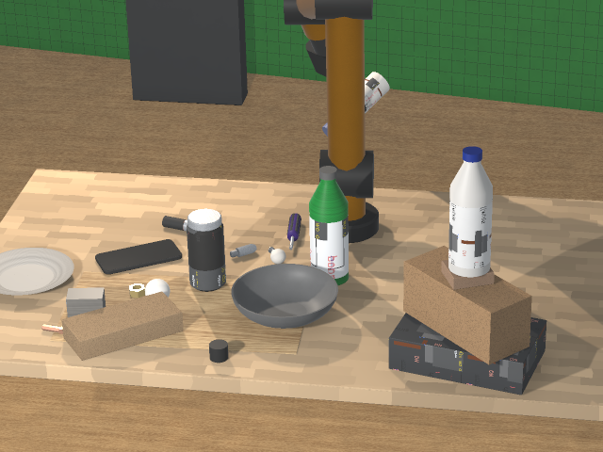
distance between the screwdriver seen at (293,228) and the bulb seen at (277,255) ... 0.11 m.
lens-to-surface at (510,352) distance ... 2.70 m.
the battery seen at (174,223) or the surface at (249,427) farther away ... The surface at (249,427).
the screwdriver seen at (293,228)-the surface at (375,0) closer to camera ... The screwdriver seen at (293,228).
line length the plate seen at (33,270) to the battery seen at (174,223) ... 0.28 m.
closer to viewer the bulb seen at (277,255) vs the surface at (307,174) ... The bulb seen at (277,255).
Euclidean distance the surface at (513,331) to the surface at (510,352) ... 0.04 m.
